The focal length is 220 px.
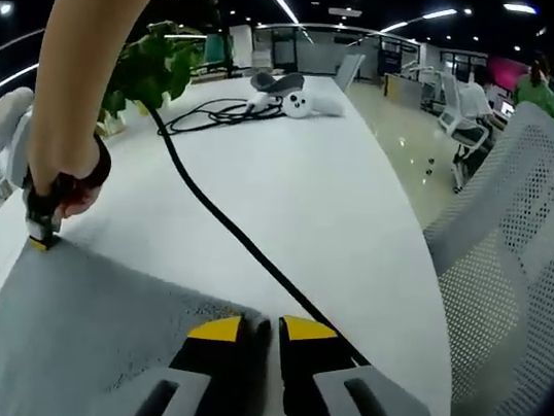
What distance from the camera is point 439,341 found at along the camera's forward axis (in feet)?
0.314

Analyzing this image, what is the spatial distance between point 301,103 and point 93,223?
42.9cm

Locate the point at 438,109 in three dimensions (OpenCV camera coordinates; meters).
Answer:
(4.125, -2.571, 4.031)

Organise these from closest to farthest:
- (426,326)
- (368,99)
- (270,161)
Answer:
1. (426,326)
2. (270,161)
3. (368,99)

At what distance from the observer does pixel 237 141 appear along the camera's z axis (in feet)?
1.142

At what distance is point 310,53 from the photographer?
4.911 meters

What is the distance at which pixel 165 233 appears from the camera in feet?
0.600

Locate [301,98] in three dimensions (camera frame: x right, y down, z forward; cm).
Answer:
(5.2, -23.5, 42.4)

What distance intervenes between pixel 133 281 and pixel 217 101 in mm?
660

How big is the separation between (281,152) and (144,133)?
1.312 ft

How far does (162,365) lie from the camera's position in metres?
0.092

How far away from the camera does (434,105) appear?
402.8cm

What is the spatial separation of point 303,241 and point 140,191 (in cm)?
21.7

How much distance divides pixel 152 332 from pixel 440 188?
2321 millimetres

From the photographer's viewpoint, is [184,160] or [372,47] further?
[372,47]

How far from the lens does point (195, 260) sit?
0.525ft

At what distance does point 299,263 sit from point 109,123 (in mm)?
653

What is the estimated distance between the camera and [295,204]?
8.34 inches

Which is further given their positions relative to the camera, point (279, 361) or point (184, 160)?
point (184, 160)

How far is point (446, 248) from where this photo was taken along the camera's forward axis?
15.4 centimetres

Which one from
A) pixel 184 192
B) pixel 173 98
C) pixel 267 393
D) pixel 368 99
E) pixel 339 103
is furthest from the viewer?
pixel 368 99

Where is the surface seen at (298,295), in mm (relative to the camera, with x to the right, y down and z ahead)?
(14, 57, 137)
